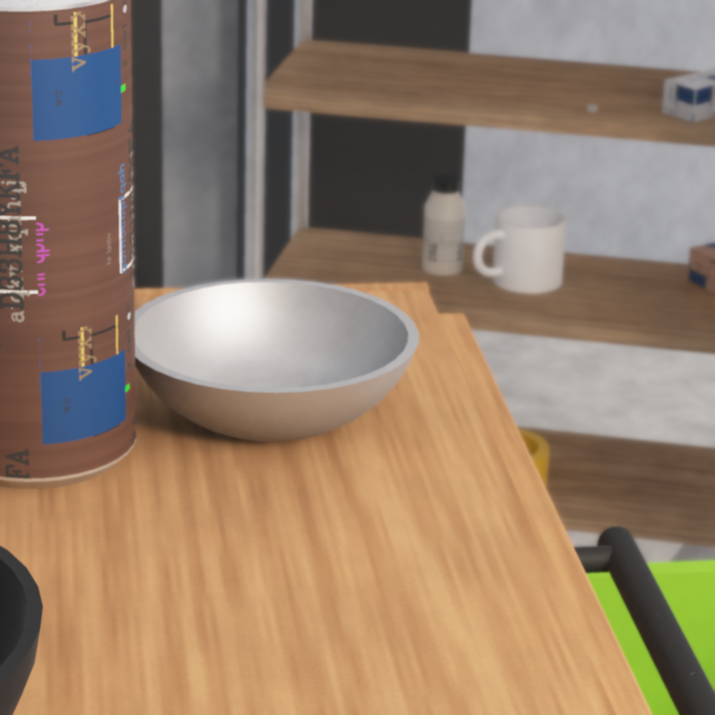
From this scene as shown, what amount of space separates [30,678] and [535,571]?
13.0 cm

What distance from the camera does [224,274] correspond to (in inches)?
131.98

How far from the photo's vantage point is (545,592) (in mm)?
545

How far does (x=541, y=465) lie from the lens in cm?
251.6

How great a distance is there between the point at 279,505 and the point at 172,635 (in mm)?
71

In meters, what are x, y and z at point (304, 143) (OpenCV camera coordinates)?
(-0.061, -0.249, 2.610)

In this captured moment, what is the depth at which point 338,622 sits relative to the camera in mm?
529

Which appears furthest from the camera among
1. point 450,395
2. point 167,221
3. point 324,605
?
point 167,221

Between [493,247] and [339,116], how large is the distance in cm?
46.4

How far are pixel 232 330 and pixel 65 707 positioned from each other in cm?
18.9

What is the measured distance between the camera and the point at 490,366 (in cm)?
348.4

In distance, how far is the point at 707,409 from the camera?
335.7 cm

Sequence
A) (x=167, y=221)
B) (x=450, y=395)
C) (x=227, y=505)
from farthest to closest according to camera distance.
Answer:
(x=167, y=221), (x=450, y=395), (x=227, y=505)

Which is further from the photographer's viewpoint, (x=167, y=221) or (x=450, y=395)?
(x=167, y=221)

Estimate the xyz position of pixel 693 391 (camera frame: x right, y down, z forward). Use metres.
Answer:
(0.512, 0.052, 3.417)

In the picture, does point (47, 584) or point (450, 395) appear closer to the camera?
point (47, 584)

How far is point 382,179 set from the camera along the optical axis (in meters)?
3.065

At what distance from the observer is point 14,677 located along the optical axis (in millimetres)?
434

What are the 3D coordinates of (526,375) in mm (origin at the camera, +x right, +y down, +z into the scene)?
(261, 28, 3454)

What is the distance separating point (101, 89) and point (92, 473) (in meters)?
0.104

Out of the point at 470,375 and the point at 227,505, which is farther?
the point at 470,375

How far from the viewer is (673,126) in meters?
2.299

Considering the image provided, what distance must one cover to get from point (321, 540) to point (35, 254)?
0.333 ft
